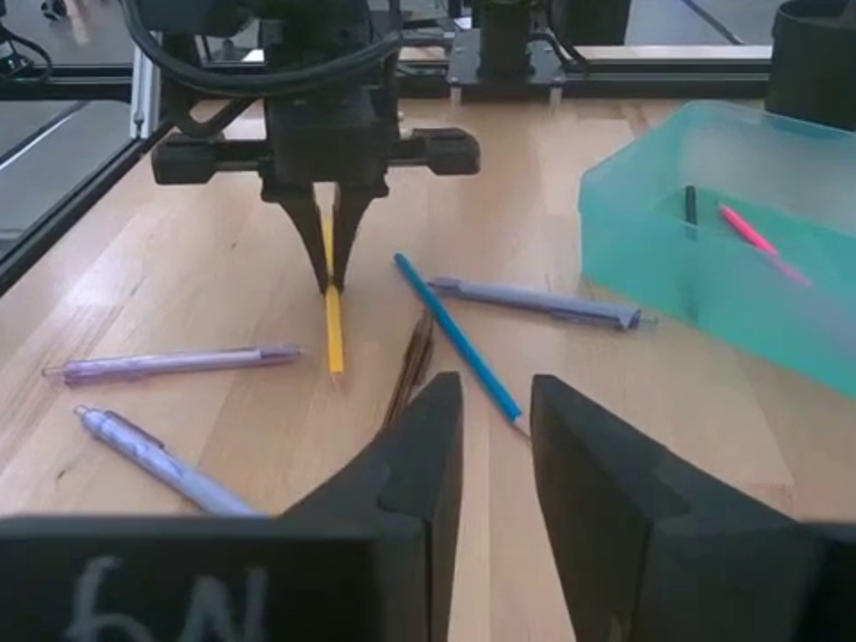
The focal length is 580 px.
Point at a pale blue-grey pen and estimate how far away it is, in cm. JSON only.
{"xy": [569, 309], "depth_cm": 35.5}
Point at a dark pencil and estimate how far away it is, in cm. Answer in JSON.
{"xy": [418, 353], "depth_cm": 33.6}
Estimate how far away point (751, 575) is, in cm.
4.6
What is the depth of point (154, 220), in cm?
46.4
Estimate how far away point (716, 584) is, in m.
0.05
